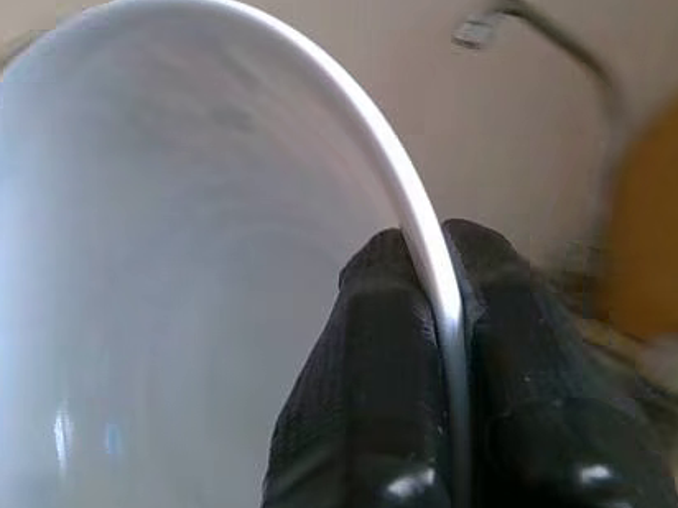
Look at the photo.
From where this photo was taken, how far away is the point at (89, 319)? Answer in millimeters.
155
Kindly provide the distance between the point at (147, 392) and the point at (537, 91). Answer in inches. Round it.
30
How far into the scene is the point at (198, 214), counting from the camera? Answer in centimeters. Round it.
14
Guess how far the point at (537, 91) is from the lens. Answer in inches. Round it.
33
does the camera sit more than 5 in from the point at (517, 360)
Nope
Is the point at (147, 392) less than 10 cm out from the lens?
Nope
